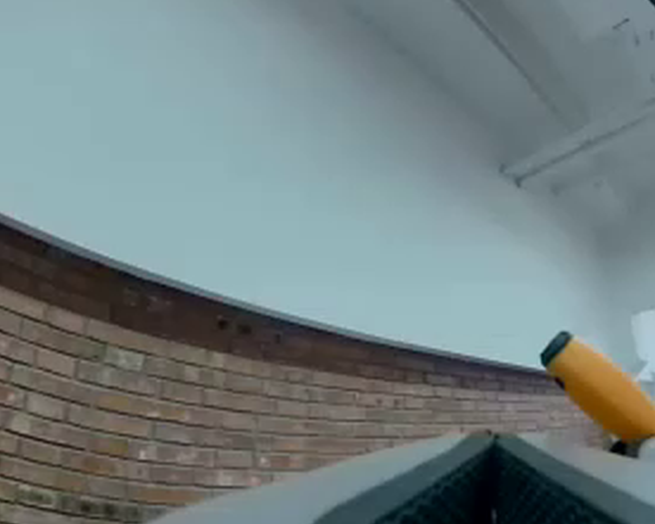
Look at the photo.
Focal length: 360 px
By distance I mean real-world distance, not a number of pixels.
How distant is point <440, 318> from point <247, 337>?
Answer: The direct distance between point <247, 337> and point <440, 318> works out to 84 centimetres.
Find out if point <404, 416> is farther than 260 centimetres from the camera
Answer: no
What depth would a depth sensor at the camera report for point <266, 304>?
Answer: The distance between the lens and point <266, 304> is 124 centimetres.
